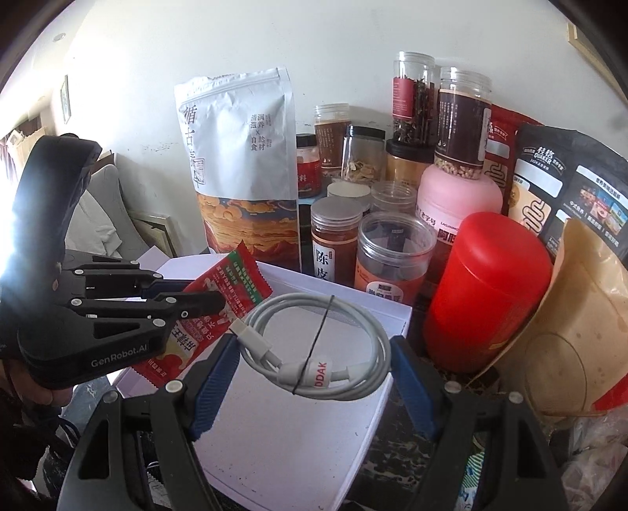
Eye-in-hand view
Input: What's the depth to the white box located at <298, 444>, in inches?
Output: Depth: 7.0 in.
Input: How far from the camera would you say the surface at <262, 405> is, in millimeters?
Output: Depth: 210 mm.
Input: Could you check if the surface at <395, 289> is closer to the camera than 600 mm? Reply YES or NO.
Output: YES.
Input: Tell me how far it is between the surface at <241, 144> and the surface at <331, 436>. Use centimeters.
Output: They're about 30.1 cm apart.
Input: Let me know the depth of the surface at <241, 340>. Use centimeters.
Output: I'd estimate 11.1 cm.
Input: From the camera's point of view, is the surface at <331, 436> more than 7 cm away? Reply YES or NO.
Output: YES.
